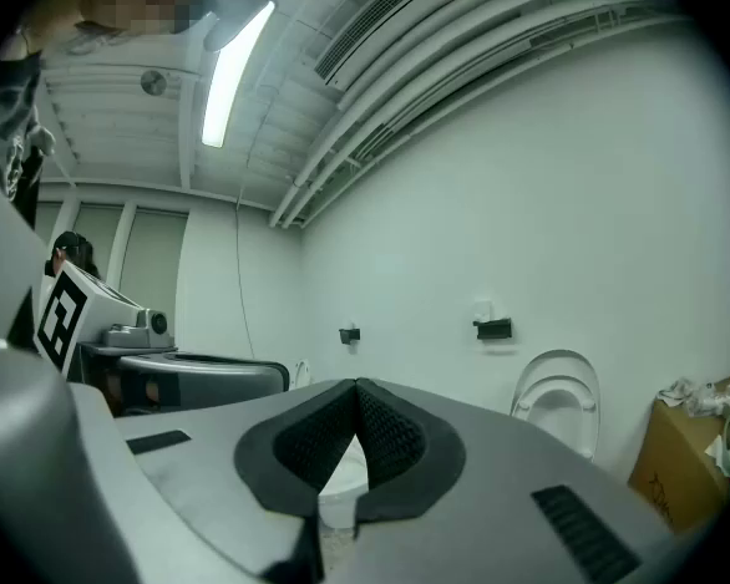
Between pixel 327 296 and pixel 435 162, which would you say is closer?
pixel 435 162

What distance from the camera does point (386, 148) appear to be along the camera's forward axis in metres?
1.338

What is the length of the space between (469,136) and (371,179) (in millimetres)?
903

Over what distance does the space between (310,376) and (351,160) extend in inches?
81.56

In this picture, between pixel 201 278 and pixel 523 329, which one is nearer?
pixel 523 329

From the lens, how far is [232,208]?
81.71 inches

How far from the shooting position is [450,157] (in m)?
1.047

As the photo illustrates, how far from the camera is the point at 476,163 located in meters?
0.926

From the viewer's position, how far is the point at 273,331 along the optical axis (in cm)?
216.6

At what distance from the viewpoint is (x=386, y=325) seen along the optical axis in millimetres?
1408

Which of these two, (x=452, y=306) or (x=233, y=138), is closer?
(x=452, y=306)

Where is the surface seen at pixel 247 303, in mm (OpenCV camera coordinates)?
(-1421, 138, 2039)

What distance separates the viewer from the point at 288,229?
2.526m

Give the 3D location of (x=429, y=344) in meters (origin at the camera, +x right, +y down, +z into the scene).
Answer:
(0.408, 0.331, 1.144)

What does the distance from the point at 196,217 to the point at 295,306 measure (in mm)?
1770

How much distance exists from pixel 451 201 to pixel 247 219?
8.006ft

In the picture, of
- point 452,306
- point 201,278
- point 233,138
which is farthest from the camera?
point 201,278

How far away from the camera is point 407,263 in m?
1.291

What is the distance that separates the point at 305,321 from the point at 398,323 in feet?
4.927

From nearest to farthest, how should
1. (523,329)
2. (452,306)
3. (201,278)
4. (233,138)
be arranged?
(523,329) → (452,306) → (233,138) → (201,278)

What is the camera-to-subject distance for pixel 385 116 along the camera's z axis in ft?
3.409

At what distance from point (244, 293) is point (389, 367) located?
1.867 m

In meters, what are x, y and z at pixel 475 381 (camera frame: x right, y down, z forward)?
(0.615, 0.497, 0.914)
